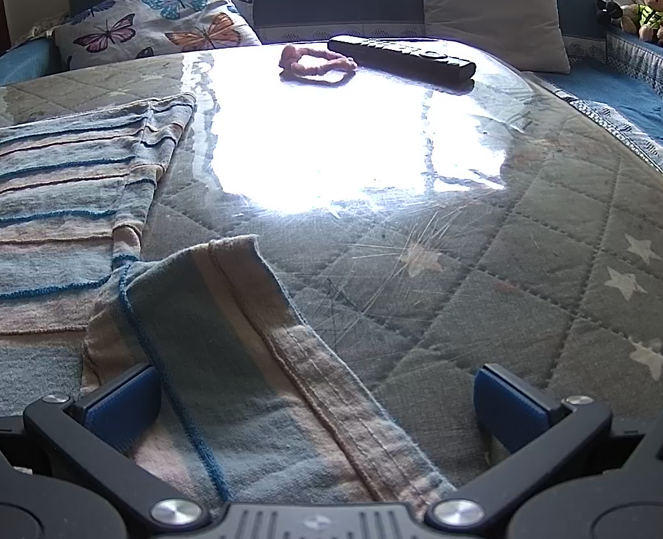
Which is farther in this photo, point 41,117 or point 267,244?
point 41,117

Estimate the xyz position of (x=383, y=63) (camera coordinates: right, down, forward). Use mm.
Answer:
(55, -210, 458)

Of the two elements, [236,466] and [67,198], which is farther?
[67,198]

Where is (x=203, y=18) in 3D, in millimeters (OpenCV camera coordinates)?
(-408, -807, 1362)

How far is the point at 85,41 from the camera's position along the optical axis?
1.29 metres

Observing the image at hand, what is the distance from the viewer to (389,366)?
16.6 centimetres

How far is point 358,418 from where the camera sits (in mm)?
143

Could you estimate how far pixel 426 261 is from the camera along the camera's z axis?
21.2 cm

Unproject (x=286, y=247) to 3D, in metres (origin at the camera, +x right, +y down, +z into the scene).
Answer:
(-0.021, -0.010, 0.219)

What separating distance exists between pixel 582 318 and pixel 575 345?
17 millimetres

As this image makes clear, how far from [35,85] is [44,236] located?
0.38 meters

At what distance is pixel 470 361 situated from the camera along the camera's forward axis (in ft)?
0.55

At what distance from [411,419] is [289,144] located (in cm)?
20.9

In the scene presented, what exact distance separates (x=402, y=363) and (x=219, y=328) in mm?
65

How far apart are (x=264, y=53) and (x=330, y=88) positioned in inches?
6.07

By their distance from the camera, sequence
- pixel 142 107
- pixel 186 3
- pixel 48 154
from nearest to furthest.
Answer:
pixel 48 154, pixel 142 107, pixel 186 3

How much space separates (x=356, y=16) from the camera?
166.1 cm

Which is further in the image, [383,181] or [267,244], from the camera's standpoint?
[383,181]

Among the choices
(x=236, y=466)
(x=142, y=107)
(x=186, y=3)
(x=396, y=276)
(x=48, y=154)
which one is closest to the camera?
(x=236, y=466)

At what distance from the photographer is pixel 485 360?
16.8 cm

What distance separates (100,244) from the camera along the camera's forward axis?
0.691 feet

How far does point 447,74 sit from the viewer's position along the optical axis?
42.6cm
